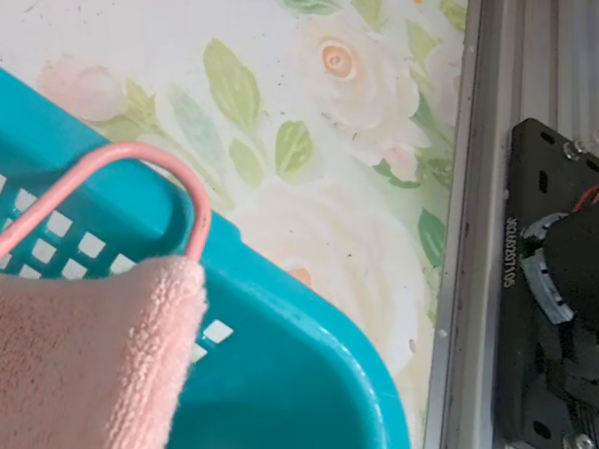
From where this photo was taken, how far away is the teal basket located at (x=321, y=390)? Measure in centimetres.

17.2 centimetres

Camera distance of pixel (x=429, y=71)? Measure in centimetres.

43.2 centimetres

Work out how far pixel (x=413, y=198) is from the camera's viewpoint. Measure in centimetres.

37.8 centimetres

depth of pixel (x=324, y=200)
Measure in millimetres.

339 millimetres

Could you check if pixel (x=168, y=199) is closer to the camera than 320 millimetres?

Yes

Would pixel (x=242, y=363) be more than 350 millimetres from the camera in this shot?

No

